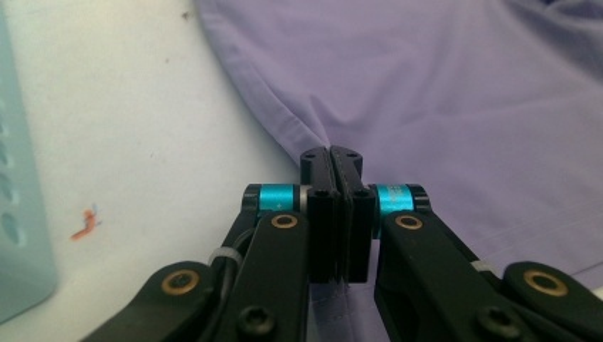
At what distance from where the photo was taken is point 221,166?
130 mm

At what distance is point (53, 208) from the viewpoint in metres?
0.113

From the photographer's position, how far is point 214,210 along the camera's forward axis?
0.119 metres

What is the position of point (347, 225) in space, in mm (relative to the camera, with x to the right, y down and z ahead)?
(12, 15, 82)

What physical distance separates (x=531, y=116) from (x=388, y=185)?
0.127m

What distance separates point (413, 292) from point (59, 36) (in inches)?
8.38

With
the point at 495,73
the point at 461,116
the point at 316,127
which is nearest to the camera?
the point at 316,127

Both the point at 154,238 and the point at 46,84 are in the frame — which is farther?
the point at 46,84

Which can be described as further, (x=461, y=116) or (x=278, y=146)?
(x=461, y=116)

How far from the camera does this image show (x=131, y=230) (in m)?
0.111

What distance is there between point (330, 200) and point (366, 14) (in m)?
0.165

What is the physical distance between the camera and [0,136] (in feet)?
0.368

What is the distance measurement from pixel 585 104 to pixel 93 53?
27.3 centimetres

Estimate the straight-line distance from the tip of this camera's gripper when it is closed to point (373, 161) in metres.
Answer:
0.027

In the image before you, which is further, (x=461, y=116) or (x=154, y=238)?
(x=461, y=116)

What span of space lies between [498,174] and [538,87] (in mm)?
87

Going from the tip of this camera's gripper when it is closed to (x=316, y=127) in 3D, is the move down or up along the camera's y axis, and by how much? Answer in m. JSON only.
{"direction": "up", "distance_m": 0.026}

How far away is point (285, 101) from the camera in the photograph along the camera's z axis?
0.145 meters

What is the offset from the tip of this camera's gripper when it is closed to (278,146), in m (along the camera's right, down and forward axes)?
(-0.020, -0.018, 0.017)

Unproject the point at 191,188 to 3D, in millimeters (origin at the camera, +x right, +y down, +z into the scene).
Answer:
(-44, 7, 123)

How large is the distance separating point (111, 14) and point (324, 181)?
0.595 ft

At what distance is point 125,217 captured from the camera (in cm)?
11.4

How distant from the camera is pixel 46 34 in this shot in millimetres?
168

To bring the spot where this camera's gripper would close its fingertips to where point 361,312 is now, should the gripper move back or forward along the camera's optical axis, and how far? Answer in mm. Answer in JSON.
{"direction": "back", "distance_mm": 28}

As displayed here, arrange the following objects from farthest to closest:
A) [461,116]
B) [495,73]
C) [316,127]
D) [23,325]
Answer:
1. [495,73]
2. [461,116]
3. [316,127]
4. [23,325]

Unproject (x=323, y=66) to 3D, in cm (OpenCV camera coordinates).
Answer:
(1.2, -5.8, 17.2)

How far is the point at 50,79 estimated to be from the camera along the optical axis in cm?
15.0
